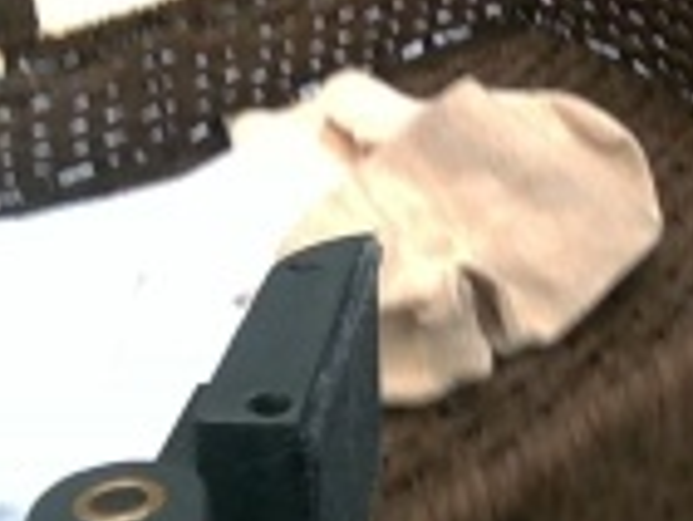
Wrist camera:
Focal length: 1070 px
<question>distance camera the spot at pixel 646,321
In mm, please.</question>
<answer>around 338 mm</answer>
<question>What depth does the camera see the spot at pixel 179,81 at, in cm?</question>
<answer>around 39.1 cm</answer>
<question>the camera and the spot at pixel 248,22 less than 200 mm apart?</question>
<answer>no</answer>
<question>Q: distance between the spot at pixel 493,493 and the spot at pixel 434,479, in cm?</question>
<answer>around 13.8 cm</answer>
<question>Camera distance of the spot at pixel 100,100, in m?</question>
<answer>around 0.376 m</answer>
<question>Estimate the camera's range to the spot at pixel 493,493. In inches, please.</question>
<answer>around 6.1 in</answer>
